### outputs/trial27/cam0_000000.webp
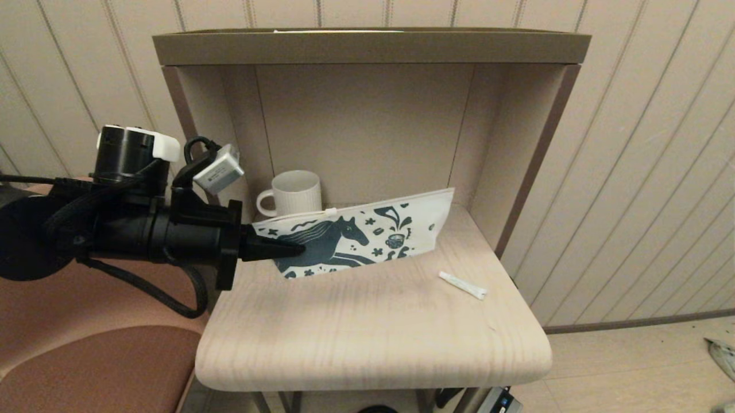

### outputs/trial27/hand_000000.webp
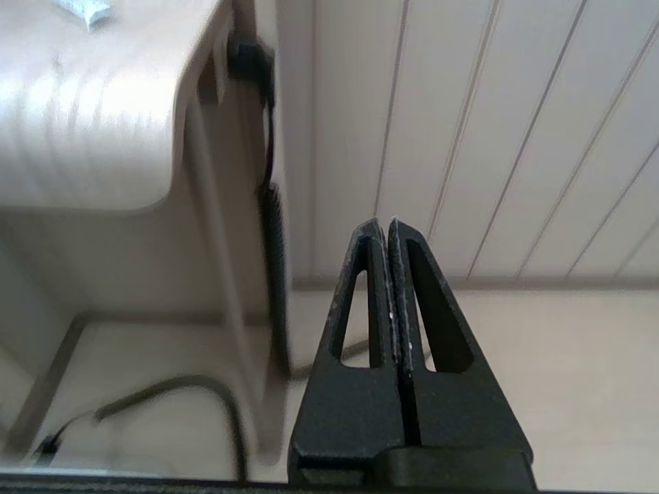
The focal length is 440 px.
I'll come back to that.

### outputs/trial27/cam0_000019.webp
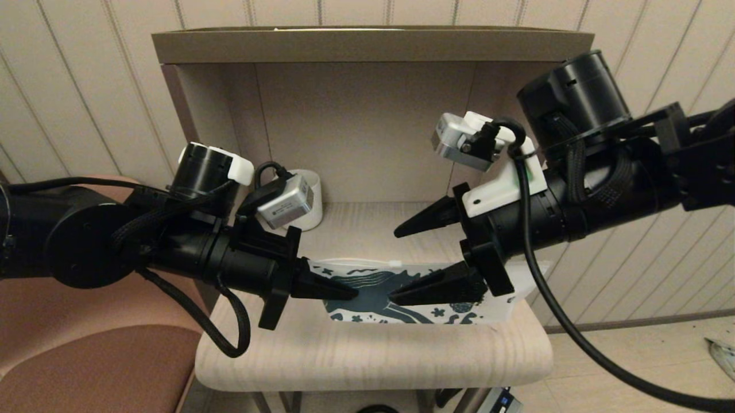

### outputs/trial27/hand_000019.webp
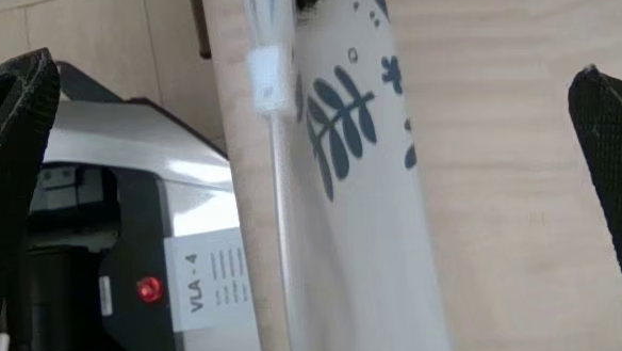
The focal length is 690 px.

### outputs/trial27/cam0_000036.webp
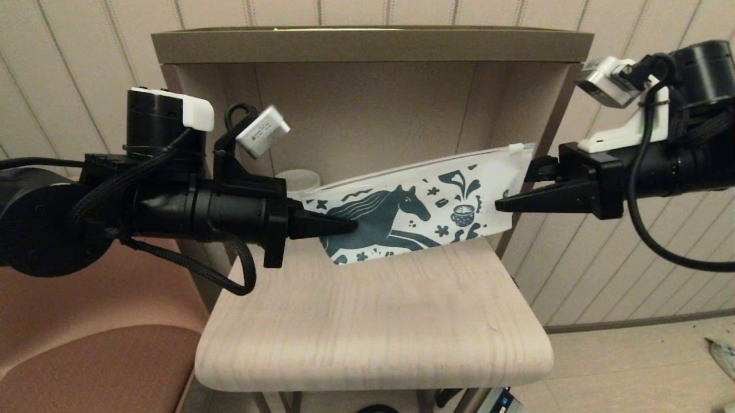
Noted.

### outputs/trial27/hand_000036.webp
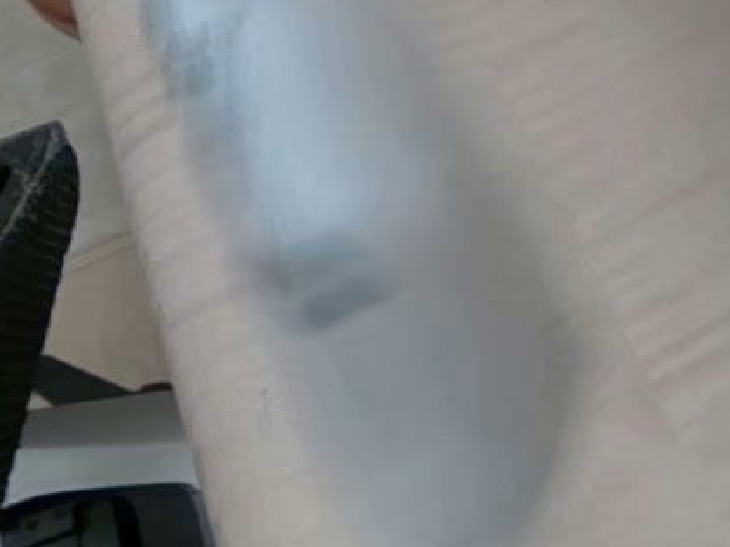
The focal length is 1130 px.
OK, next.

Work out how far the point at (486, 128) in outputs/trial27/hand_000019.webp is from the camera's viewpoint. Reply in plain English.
10.8 inches, roughly.
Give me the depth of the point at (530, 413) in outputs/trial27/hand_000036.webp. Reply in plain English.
12.0 inches, roughly.
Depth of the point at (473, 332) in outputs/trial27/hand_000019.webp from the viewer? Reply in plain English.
Around 10.0 inches.
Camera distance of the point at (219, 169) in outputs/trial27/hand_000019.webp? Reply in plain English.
32.9 inches or so.
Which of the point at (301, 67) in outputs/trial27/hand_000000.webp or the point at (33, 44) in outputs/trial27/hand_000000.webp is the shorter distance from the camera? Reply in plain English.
The point at (33, 44) in outputs/trial27/hand_000000.webp is closest.
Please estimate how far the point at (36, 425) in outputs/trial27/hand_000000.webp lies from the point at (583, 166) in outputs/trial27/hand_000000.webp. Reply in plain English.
Approximately 46.7 inches.
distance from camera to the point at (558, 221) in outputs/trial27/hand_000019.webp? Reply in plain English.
About 10.4 inches.
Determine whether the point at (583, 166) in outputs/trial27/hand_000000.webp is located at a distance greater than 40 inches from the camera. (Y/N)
N.
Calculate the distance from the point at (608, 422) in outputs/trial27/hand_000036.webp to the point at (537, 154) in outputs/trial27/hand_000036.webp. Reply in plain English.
They're about 3.5 inches apart.
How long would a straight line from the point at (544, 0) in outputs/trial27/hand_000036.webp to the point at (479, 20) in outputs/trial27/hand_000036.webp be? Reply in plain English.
My estimate is 0.9 inches.
